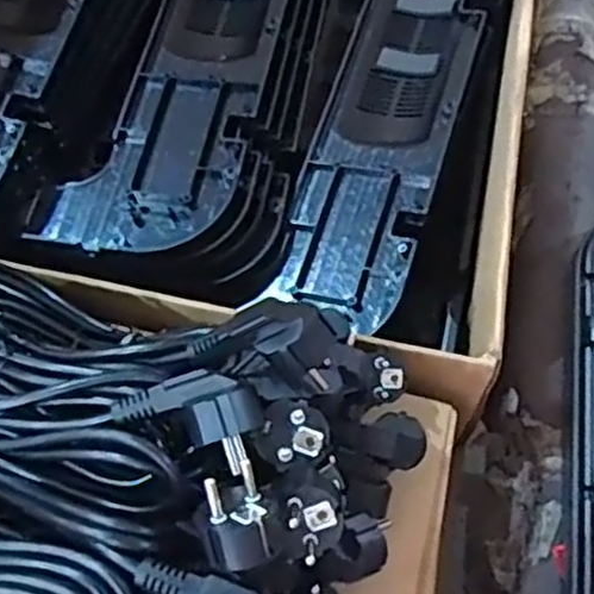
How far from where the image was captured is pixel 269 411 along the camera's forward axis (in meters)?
0.403

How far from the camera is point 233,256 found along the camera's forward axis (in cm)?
63.3

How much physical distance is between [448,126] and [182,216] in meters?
0.231

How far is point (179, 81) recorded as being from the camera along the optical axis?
697 mm

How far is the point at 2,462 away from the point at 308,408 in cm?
16.0

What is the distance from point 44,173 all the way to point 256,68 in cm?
20.1

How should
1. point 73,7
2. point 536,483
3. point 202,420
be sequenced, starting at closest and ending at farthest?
point 202,420 < point 536,483 < point 73,7

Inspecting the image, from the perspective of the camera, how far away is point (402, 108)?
0.704 metres

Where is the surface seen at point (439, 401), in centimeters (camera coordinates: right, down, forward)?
(9.6, 7.0, 54.7)

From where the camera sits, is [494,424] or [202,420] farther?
[494,424]

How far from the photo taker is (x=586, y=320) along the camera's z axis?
598mm

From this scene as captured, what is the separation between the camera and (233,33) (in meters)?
0.727

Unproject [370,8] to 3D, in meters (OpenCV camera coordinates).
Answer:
(0.070, -0.274, 0.769)

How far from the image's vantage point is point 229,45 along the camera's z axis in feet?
2.353

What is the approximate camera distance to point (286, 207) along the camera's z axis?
67.1 cm

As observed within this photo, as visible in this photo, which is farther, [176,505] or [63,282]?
[63,282]

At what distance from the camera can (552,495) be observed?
587 millimetres

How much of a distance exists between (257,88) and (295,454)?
1.259 feet

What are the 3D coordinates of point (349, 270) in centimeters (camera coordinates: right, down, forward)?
(4.1, -2.1, 63.7)

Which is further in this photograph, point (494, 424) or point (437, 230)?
point (437, 230)

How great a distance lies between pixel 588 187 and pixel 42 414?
1.634 ft

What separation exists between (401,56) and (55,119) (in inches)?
12.24

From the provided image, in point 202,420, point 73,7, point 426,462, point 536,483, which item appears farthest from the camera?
point 73,7
